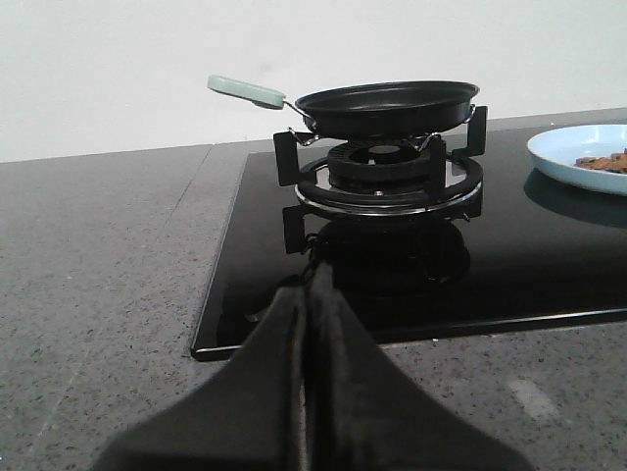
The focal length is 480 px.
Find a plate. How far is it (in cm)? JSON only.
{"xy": [555, 149], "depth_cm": 49.5}
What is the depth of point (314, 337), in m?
0.11
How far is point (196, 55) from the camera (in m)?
0.68
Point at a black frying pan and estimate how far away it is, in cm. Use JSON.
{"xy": [397, 120], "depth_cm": 37.1}
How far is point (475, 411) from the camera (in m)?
0.20
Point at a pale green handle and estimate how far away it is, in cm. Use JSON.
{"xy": [265, 97], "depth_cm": 39.9}
